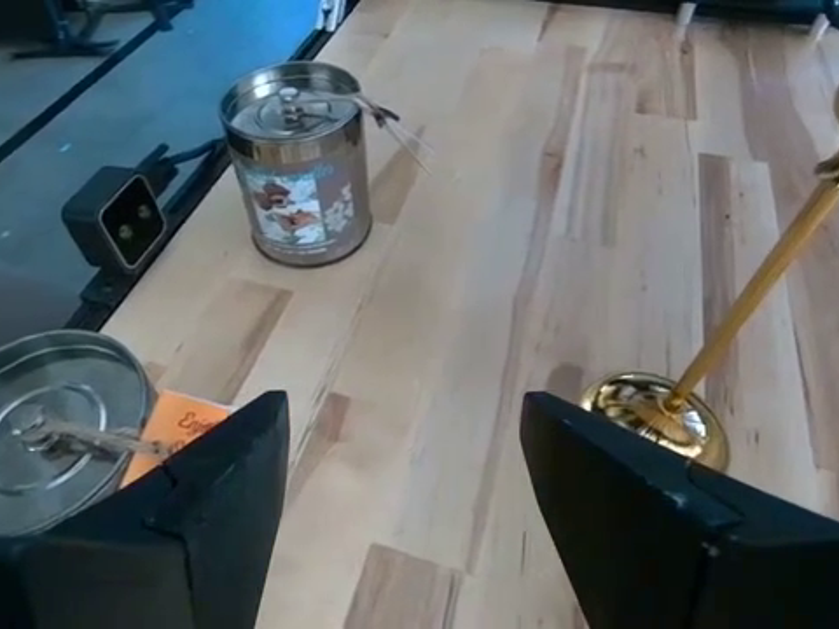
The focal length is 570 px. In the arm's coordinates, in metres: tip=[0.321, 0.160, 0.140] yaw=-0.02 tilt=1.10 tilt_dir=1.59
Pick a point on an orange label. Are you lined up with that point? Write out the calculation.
Orange label: pixel (186, 416)
Where the gripper would land if lowered vertically: (422, 617)
Gap right in the image ~ -0.072 m
Gap up in the image ~ 0.037 m
Image right, in the arm's axes = (cos(yaw), sin(yaw)) = (cos(-0.02), sin(-0.02)) = (1.000, -0.020)
Image up, in the arm's axes = (-sin(yaw), cos(yaw)) = (0.020, 1.000)
Move = gap right * image right + gap up * image up = -0.072 * (1.000, -0.020) + 0.037 * (0.020, 1.000) = (-0.071, 0.038) m
New position = tip + move = (0.321, 0.160) + (-0.071, 0.038) = (0.250, 0.198) m
Distance to move = sqrt((-0.071)**2 + 0.038**2) = 0.081 m
Lined up (within 0.02 m)? 0.081 >= 0.02, so no
